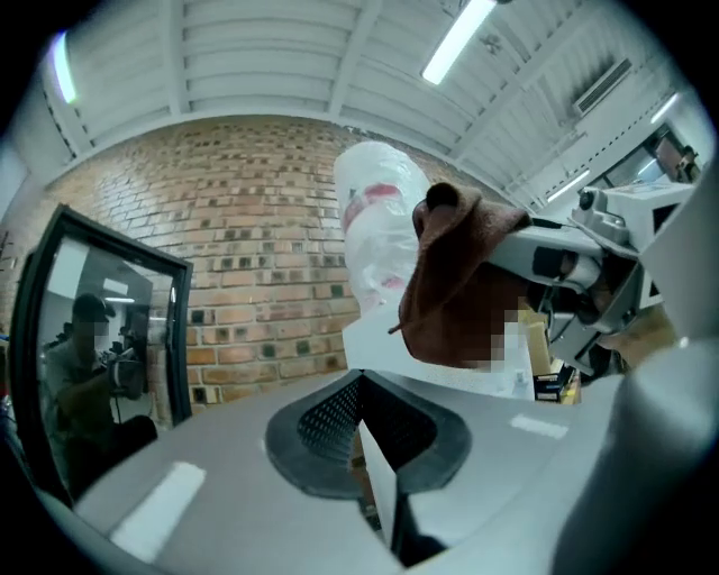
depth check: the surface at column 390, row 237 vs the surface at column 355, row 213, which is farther the surface at column 355, row 213
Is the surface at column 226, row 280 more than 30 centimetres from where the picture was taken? yes
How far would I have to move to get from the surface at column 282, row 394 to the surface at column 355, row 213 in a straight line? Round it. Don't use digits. thirty-six centimetres
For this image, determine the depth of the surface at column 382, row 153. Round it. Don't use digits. thirty-six centimetres
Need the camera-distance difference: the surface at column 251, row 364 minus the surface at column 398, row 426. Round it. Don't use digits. thirty-six centimetres
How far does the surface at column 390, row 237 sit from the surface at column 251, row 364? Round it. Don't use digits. fifty-one centimetres
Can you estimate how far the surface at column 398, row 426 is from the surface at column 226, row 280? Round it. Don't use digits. sixty-two centimetres
